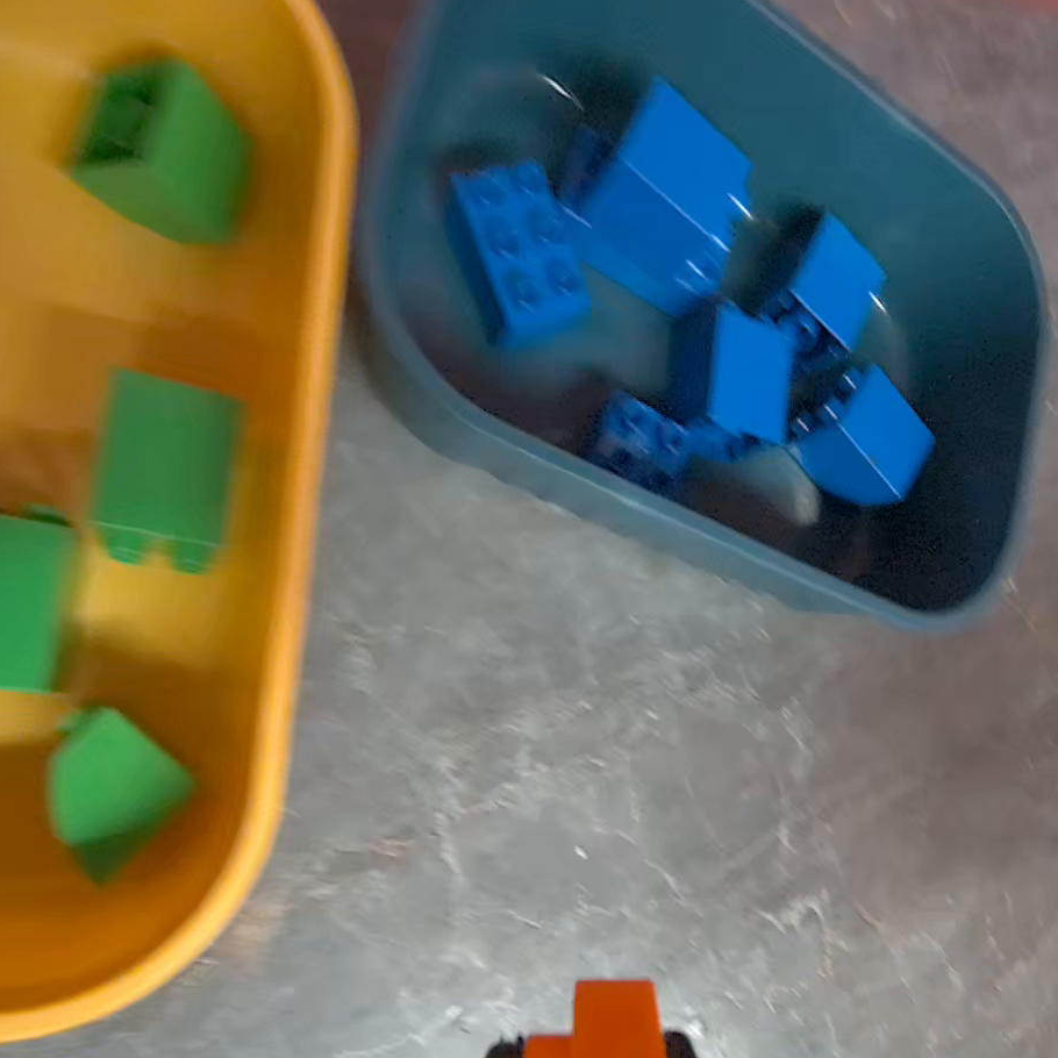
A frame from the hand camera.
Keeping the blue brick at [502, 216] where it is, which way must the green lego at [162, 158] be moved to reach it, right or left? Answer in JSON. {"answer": "right"}
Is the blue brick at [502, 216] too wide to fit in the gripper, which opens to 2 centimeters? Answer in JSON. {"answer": true}
